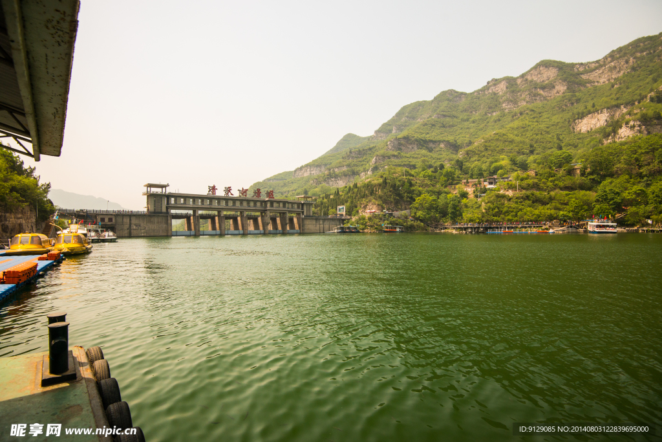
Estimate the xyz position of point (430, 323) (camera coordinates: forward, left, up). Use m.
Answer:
(13.06, -4.58, -4.72)

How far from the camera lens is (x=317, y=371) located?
868 centimetres

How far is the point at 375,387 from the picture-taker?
774 centimetres

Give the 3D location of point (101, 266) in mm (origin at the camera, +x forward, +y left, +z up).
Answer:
(30281, 24609, -4846)

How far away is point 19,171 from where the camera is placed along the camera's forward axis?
2525 inches

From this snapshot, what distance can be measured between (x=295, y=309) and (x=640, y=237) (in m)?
99.3

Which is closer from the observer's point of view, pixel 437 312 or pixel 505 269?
pixel 437 312

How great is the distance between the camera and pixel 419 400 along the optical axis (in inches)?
283

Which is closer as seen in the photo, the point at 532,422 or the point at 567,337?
the point at 532,422

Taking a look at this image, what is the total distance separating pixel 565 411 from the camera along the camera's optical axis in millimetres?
6742

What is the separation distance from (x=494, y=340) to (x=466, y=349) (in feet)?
5.43

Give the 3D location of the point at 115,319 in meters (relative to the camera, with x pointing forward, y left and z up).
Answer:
(13.21, 10.07, -4.59)

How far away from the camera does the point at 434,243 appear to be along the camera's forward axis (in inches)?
2734

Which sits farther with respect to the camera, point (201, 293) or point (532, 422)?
point (201, 293)

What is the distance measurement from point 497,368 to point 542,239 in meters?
83.4

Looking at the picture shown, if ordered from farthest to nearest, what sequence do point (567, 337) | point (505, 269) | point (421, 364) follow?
point (505, 269)
point (567, 337)
point (421, 364)

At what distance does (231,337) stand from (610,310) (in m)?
18.8

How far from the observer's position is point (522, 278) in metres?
23.2

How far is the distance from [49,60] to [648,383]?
1581 centimetres

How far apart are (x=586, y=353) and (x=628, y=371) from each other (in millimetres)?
1269

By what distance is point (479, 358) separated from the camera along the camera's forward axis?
9578 millimetres

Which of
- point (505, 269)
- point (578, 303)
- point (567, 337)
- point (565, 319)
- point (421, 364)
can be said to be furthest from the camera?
point (505, 269)

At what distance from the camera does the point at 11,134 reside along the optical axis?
839cm
